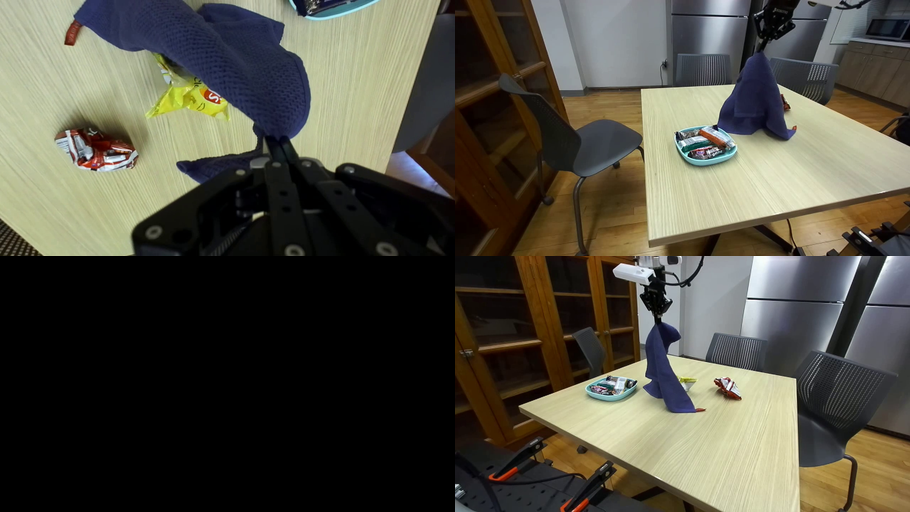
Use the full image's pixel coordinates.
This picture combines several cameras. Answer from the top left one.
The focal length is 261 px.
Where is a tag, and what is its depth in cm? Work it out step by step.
Position in the image: (72, 32)
Endpoints: (67, 45), (77, 21)
Apparent span = √((77 - 67)² + (45 - 21)²) = 26 px
Actual span ≈ 4.0 cm
Distance from the camera = focal length · actual span / apparent span = 261 · 4.0 / 26 = 40.2 cm
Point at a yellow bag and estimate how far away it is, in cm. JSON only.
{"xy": [208, 102], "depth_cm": 41.3}
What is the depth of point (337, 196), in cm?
9.5
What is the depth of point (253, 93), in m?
0.164
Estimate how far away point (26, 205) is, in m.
0.576
